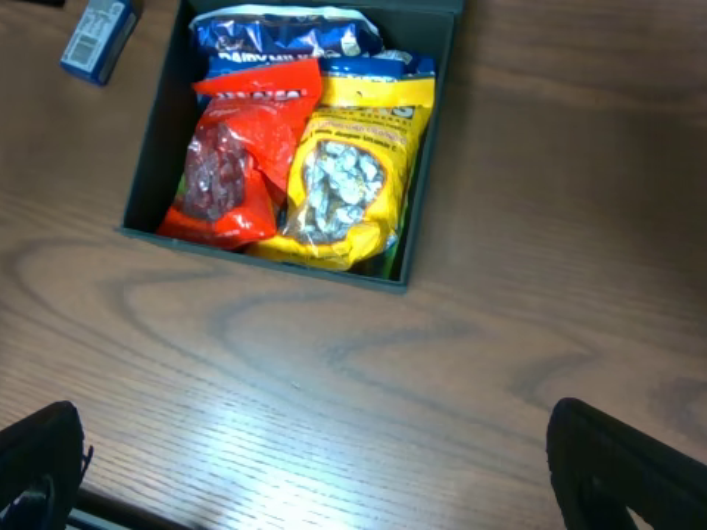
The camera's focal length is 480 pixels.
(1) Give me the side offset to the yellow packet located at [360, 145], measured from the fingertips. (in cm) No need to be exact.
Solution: right by 3 cm
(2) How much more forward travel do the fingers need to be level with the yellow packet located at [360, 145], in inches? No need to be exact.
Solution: 10 in
